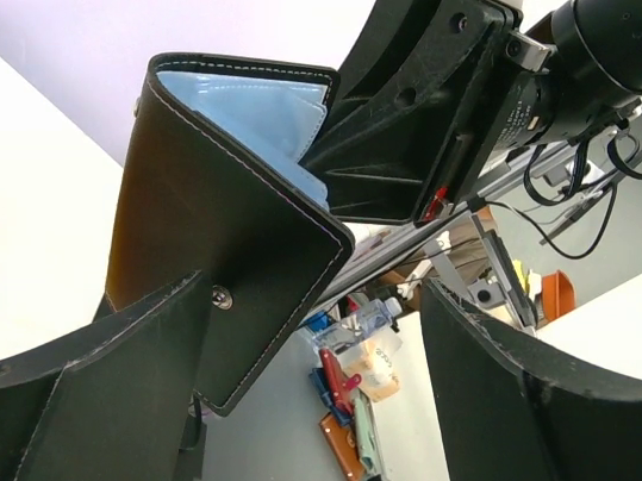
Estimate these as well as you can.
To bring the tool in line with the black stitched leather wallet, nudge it left.
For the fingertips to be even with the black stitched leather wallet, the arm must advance 8 millimetres.
